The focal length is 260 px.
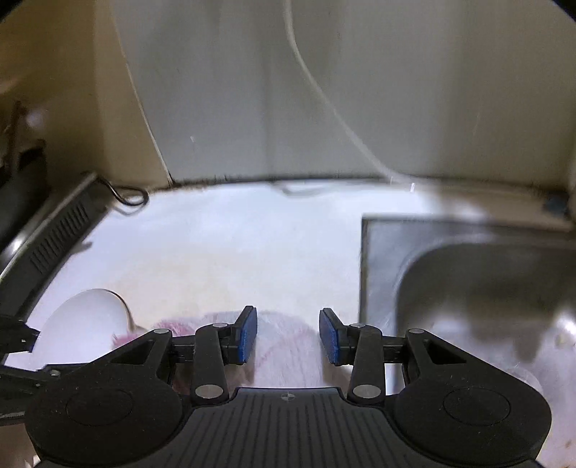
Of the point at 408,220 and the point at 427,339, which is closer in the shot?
the point at 427,339

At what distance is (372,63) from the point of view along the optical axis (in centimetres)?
24.2

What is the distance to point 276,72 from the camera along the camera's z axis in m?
0.274

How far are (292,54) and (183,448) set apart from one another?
1.122 feet

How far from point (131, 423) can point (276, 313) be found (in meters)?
0.188

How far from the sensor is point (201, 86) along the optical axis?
30.0cm

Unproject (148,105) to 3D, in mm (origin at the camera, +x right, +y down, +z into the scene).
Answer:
(-207, -216, 327)

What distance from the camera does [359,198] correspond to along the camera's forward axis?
328 millimetres

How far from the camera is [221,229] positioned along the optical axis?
1.067 feet

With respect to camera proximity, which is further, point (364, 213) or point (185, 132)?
point (185, 132)

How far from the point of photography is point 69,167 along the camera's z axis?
1.410ft

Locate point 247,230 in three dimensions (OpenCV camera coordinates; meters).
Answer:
(-0.044, -0.020, 0.315)

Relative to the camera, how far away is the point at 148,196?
0.419m

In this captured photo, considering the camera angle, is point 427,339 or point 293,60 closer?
point 427,339

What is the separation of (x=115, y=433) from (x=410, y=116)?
0.364m

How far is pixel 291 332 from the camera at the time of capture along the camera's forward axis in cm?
18.6

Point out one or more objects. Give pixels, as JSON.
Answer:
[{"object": "bowl", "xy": [86, 317]}, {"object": "cloth", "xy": [288, 346]}]

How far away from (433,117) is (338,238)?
0.198 metres
